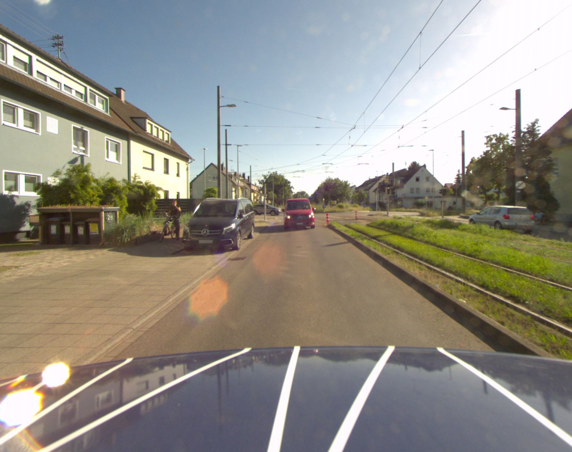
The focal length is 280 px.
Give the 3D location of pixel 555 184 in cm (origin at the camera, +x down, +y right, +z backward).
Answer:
(-369, 2394, -2351)

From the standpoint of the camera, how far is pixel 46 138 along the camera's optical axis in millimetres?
13585

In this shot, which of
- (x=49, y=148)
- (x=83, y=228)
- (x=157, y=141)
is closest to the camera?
(x=83, y=228)

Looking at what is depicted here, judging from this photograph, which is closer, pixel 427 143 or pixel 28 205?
pixel 28 205

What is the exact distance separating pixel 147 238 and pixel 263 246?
460 centimetres

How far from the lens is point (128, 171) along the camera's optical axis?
788 inches

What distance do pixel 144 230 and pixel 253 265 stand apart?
5868mm

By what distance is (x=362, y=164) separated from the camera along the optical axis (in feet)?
96.2

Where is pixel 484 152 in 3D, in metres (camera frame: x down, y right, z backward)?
(-12.75, 34.57, -46.00)

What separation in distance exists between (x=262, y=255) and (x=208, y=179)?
65.0 m

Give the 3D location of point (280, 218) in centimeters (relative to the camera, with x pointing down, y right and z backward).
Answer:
(-96, -58, -3171)

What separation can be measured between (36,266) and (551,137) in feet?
122

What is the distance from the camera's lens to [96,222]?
11.0 m

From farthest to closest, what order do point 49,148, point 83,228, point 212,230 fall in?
1. point 49,148
2. point 83,228
3. point 212,230

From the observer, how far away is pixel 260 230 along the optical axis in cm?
1793

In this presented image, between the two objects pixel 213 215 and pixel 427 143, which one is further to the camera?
pixel 427 143

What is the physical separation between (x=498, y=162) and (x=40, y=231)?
5542 cm

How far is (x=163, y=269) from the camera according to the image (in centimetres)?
774

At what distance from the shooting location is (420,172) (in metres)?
66.1

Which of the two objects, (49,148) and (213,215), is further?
(49,148)

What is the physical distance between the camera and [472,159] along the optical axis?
2150 inches

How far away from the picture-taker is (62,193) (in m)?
11.9

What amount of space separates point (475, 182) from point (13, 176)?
66216 mm
